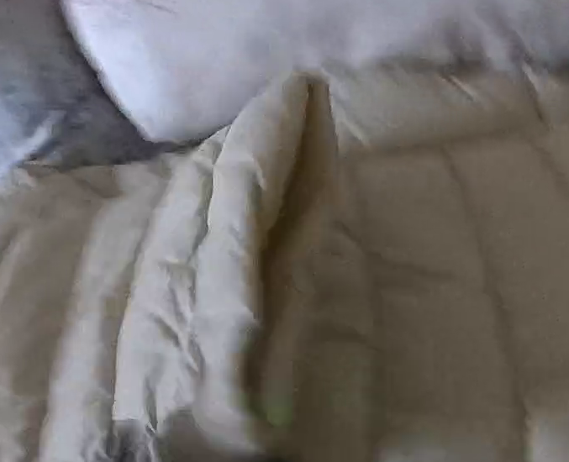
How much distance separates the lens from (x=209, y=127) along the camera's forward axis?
1.004ft

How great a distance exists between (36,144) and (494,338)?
0.310 metres

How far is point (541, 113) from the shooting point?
224 millimetres

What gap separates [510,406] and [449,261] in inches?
2.43

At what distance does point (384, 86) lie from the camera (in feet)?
0.810

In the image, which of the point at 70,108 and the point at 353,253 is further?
the point at 70,108

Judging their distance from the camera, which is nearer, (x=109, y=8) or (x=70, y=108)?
(x=109, y=8)

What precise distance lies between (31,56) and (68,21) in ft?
0.115

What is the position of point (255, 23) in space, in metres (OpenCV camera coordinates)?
(-0.012, -0.113, 0.265)

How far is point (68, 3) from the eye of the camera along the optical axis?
30.0cm

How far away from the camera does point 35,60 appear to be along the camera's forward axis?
30.9 cm

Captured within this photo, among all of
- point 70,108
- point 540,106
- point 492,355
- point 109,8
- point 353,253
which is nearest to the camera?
point 492,355

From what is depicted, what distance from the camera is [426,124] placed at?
0.771 ft

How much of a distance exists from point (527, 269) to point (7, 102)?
1.069 ft

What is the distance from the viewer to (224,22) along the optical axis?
0.267 meters

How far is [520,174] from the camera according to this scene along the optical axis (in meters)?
0.203

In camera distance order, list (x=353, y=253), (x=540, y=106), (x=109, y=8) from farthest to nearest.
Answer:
(x=109, y=8), (x=540, y=106), (x=353, y=253)

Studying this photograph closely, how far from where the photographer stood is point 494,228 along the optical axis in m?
0.186

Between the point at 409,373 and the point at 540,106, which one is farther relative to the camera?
the point at 540,106

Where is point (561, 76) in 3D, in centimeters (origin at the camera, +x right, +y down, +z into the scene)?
(14.7, -8.4, 23.4)

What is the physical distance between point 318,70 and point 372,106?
0.161ft

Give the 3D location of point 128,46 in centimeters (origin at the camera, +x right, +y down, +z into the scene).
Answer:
(-9.0, -11.5, 29.1)

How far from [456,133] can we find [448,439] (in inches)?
5.71
